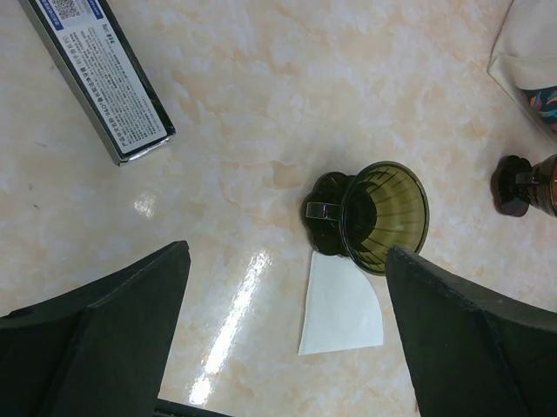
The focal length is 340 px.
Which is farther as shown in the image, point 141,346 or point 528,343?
point 141,346

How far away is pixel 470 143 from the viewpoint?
48.1cm

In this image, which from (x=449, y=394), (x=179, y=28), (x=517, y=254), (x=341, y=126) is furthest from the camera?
(x=517, y=254)

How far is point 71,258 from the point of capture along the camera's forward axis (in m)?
0.27

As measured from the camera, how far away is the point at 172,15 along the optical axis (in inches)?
11.86

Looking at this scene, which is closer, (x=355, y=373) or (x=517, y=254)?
(x=355, y=373)

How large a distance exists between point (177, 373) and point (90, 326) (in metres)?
0.28

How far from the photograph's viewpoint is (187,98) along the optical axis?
1.016 feet

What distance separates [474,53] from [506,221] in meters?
0.26

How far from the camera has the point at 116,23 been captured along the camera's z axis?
0.24 m

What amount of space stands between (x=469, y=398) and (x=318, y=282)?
0.981ft

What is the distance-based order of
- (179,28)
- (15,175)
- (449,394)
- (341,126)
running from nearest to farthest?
1. (449,394)
2. (15,175)
3. (179,28)
4. (341,126)

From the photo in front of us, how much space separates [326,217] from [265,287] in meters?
0.11

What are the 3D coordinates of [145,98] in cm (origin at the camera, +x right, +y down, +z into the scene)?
(-10.3, -8.3, 25.5)

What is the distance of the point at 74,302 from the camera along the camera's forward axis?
0.08 meters

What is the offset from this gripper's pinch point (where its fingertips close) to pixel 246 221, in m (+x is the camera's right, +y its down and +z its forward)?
(-0.037, -0.006, 0.189)

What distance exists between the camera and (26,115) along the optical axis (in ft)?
0.84

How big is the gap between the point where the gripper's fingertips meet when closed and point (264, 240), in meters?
0.20

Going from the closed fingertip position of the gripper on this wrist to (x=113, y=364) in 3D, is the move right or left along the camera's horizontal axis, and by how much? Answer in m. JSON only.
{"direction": "left", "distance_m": 0.044}

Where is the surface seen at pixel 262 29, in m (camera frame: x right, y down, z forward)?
(-0.021, -0.180, 0.338)

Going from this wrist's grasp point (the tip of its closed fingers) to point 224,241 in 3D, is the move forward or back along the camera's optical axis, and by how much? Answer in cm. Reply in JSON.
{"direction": "forward", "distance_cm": 18.0}

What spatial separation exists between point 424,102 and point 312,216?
0.26 meters

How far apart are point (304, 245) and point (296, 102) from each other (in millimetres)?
152

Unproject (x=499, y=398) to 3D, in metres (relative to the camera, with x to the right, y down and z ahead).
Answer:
(0.045, 0.039, 0.070)

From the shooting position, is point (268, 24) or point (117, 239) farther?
point (268, 24)

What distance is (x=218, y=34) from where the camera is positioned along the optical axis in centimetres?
32.0

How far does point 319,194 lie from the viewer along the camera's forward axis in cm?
35.3
